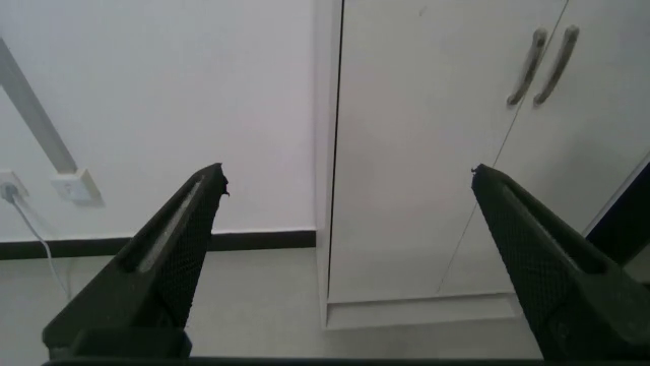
Tell me whether the surface at (x=362, y=180) is closer to the camera than the surface at (x=57, y=258). Yes or no? Yes
For the surface at (x=251, y=79) and the handles at (x=557, y=67), whose distance to the camera is larger? surface at (x=251, y=79)
Is the surface at (x=501, y=337) nearer the camera than the surface at (x=642, y=122), or is it the reverse? surface at (x=642, y=122)
